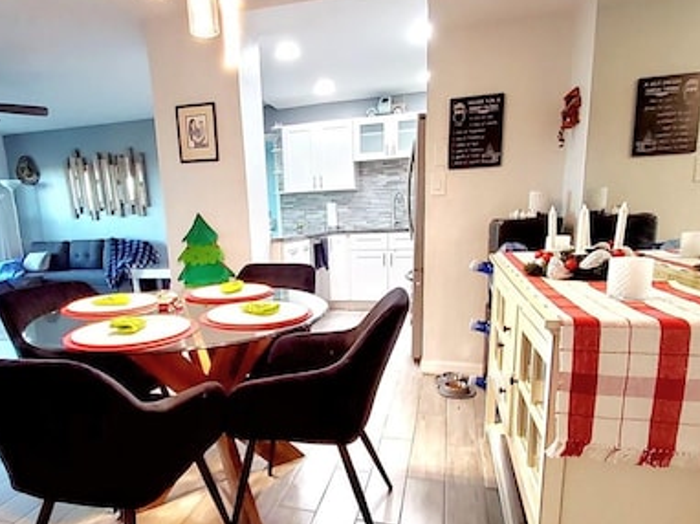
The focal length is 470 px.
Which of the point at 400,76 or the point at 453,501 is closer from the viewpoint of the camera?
the point at 453,501

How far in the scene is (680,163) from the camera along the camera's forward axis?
1591 millimetres

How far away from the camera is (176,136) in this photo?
317cm

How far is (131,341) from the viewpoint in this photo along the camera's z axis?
52.3 inches

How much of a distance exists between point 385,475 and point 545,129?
7.25 feet

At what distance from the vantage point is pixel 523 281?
1371mm

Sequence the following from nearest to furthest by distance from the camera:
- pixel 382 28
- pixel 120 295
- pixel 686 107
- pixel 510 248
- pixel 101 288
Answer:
pixel 686 107 < pixel 120 295 < pixel 510 248 < pixel 382 28 < pixel 101 288

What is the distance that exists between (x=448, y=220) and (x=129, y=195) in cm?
512

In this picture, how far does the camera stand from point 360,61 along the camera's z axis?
4415 mm

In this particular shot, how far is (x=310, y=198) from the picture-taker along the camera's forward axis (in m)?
5.93

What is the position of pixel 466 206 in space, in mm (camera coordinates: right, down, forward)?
(684, -315, 3100)

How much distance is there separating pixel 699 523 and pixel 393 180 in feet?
16.4

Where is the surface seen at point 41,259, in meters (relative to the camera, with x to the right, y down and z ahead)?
(-4.34, -0.03, 6.17)

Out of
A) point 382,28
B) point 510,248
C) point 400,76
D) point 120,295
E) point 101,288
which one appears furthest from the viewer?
point 101,288

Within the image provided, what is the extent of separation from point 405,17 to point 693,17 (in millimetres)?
2322

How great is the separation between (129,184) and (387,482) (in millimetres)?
6094

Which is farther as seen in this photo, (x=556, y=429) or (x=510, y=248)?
(x=510, y=248)

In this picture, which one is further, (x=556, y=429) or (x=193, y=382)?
(x=193, y=382)

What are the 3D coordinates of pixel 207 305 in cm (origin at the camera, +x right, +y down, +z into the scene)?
(-61, 19, 193)

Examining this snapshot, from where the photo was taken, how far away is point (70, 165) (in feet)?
21.8

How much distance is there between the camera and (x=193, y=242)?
2904 mm

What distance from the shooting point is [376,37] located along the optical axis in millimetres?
3870

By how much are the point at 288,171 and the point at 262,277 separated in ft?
10.9
